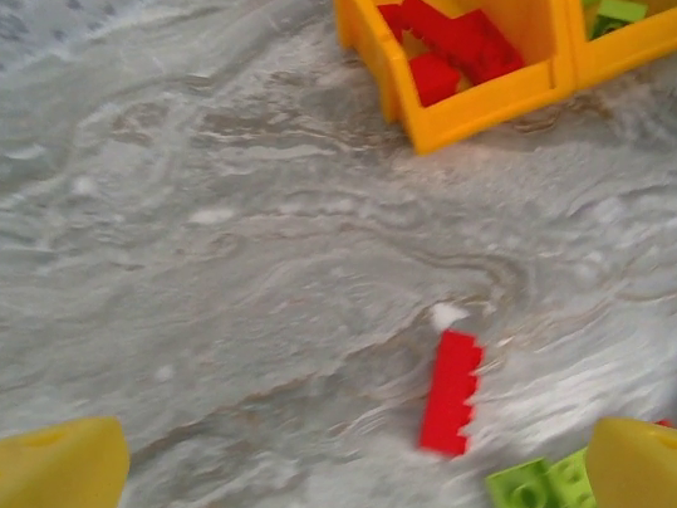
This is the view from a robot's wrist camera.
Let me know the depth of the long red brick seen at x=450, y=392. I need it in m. 0.252
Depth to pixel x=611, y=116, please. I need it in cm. 35.7
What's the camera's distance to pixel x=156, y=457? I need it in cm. 28.6
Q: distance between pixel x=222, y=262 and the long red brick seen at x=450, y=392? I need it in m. 0.175
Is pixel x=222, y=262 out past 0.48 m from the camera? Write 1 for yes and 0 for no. 0
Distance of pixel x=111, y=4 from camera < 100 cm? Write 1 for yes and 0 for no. 1
